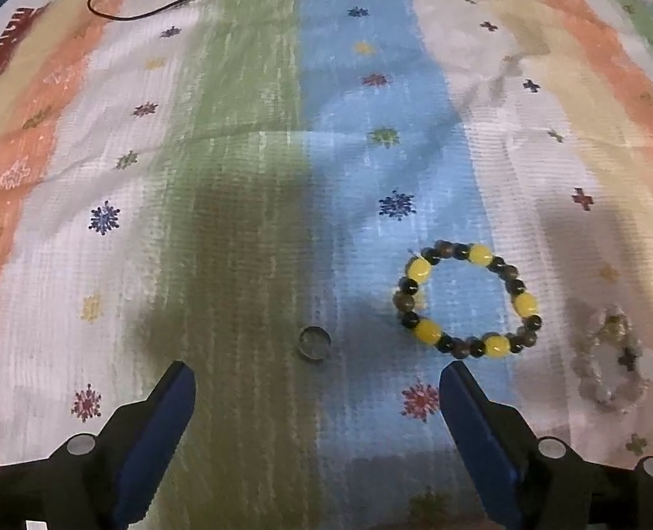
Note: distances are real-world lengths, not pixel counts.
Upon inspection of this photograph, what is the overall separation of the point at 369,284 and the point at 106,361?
0.515ft

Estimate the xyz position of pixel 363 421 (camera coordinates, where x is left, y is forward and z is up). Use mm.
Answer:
(-19, 189, -79)

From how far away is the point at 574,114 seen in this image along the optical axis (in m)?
0.27

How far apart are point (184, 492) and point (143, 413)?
11.9 centimetres

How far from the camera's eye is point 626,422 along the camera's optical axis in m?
0.18

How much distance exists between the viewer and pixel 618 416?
0.593ft

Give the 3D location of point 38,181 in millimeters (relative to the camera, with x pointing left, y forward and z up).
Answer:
(233, 255, 68)

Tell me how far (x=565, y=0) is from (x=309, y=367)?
56.7cm

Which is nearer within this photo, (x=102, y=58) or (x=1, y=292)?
(x=1, y=292)

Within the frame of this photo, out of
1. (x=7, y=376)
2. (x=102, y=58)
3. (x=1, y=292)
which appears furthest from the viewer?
(x=102, y=58)

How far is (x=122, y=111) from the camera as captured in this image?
11.21 inches

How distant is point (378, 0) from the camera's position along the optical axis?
1.139ft

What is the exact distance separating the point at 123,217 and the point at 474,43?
0.34 m

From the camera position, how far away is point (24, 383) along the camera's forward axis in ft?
0.61

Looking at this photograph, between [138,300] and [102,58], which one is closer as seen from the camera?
[138,300]

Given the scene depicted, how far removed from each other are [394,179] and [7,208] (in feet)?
0.99

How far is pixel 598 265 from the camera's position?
0.22 m

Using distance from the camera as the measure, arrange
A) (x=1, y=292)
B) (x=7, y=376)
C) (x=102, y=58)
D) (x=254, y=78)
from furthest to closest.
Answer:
(x=102, y=58)
(x=254, y=78)
(x=1, y=292)
(x=7, y=376)

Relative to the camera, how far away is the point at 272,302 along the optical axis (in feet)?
0.71

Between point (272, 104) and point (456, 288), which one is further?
point (272, 104)

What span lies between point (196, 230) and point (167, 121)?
0.11 m

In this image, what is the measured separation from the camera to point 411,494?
0.17 m

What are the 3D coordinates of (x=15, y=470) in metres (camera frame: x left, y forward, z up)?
(0.068, 0.058, -0.045)
